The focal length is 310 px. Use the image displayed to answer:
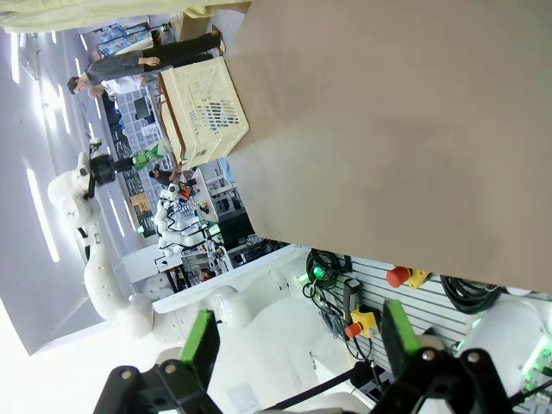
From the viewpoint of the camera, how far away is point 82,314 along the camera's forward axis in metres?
2.344

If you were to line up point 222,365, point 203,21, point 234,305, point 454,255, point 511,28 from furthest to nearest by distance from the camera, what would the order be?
point 203,21 → point 222,365 → point 234,305 → point 454,255 → point 511,28

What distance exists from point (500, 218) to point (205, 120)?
28.54 inches

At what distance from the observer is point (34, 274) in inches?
72.04

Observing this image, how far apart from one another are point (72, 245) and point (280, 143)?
9.408 feet

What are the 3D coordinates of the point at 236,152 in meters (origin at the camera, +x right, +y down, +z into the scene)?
(-0.147, -0.208, 1.035)

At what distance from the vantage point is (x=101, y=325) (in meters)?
1.610

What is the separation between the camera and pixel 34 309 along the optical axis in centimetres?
168.4

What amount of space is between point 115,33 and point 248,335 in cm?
443.7

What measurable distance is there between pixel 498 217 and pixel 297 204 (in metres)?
0.505

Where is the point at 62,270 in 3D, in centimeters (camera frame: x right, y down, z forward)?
(-194.8, 50.4, 229.5)

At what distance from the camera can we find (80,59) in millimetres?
4173

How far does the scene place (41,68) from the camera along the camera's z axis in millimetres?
2625

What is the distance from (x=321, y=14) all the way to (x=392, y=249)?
38.5 cm

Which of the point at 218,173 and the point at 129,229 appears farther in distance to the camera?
the point at 129,229

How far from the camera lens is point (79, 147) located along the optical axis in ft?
11.359

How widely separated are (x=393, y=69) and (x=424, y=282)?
0.437m

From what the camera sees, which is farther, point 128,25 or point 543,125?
point 128,25

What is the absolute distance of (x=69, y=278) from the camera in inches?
93.17

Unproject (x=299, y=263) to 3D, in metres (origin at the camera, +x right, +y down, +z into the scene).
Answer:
(0.068, 0.174, 1.089)

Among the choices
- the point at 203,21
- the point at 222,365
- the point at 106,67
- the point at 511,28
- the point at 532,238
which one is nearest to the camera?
the point at 511,28

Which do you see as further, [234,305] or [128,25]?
[128,25]

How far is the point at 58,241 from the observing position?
239.0cm
